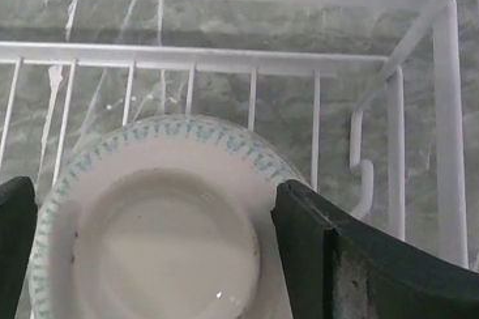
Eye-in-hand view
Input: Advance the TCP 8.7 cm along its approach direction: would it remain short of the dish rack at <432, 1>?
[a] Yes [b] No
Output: b
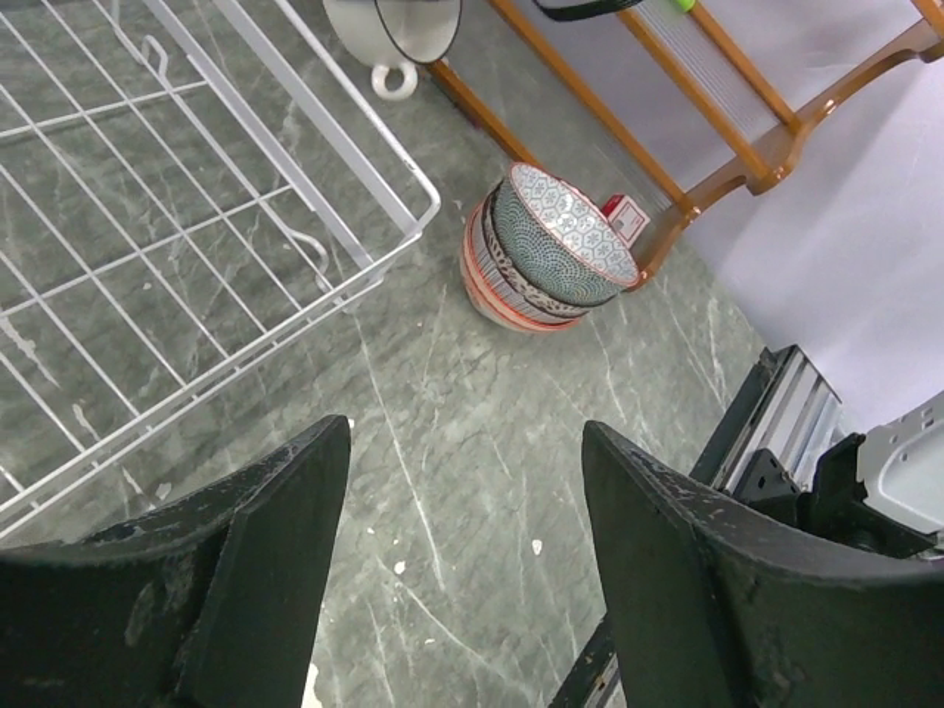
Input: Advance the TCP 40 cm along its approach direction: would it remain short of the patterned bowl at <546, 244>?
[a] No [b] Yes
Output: a
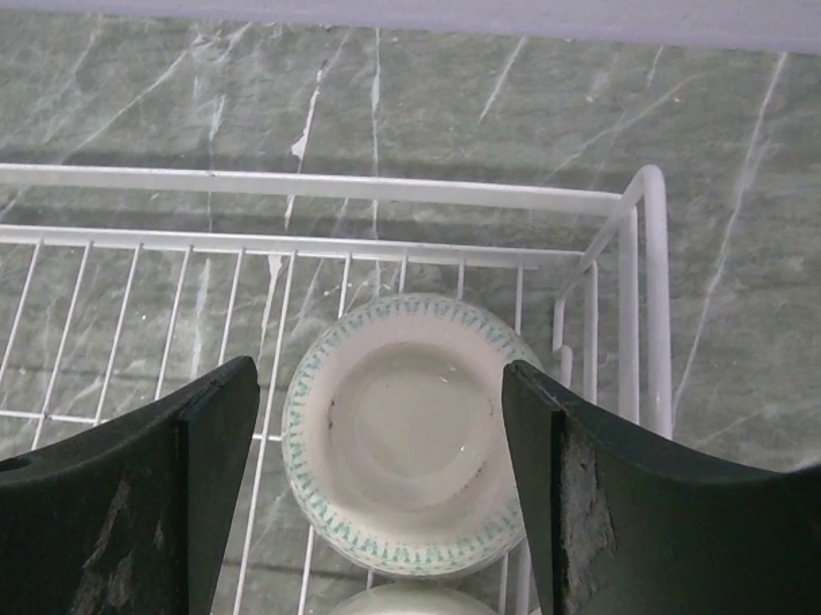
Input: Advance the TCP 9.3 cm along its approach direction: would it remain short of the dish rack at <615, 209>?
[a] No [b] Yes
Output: a
